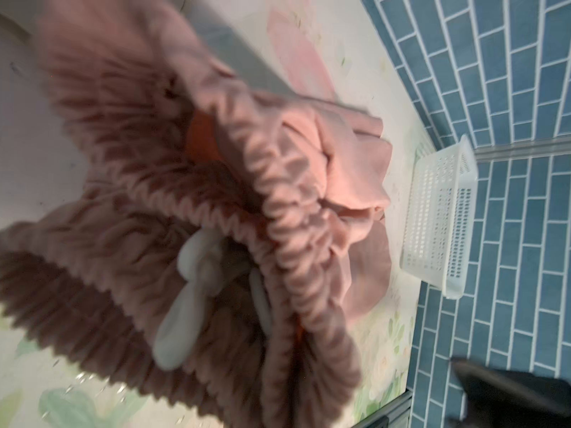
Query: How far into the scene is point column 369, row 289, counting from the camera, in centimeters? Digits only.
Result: 47.6
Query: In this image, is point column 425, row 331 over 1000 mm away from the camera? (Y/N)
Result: N
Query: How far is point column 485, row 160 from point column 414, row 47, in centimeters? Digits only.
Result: 47.4
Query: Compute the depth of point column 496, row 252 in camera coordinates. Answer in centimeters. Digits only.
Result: 70.7
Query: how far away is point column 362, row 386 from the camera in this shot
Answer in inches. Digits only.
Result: 20.2
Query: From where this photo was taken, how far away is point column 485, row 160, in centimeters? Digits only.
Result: 78.6
